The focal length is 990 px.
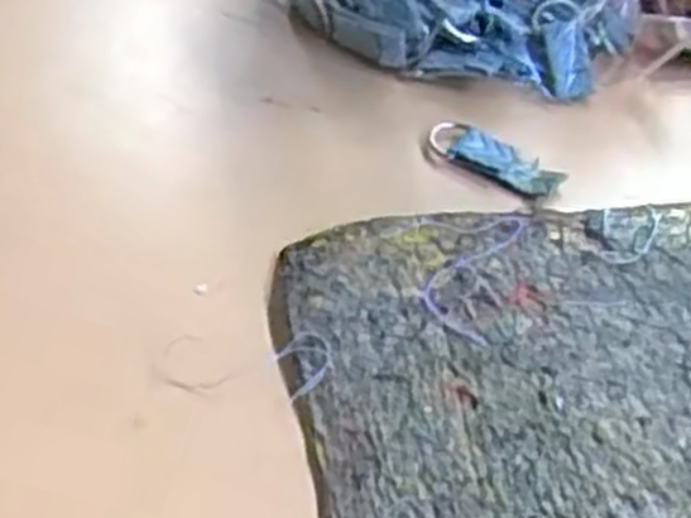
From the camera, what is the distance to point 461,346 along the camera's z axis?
33.6 cm

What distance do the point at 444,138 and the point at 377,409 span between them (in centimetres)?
14.7

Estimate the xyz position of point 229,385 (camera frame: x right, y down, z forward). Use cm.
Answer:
(-3.8, 4.1, 32.5)

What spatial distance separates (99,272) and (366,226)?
0.324 feet

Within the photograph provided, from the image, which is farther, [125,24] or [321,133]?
[125,24]

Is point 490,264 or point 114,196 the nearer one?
point 490,264

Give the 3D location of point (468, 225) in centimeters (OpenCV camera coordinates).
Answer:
(4.7, -1.3, 37.3)

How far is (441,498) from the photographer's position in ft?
0.963

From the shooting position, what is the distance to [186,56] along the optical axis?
46.0cm

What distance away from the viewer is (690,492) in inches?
11.68

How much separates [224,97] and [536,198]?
145mm

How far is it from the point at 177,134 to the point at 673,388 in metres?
0.227

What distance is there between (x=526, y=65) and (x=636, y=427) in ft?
0.653

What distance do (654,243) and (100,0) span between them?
0.290 metres

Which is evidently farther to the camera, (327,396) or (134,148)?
(134,148)

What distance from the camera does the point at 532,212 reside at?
0.385 meters

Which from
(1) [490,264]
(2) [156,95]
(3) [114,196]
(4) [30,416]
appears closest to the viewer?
(4) [30,416]

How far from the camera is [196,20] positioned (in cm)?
48.6

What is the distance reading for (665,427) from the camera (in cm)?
31.5

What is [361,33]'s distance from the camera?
0.457m

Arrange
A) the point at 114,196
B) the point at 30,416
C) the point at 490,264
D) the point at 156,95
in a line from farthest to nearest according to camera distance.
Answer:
the point at 156,95, the point at 114,196, the point at 490,264, the point at 30,416

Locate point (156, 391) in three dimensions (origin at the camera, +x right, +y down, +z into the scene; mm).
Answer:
(-61, 42, 322)

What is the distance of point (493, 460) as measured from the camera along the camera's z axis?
0.304 m
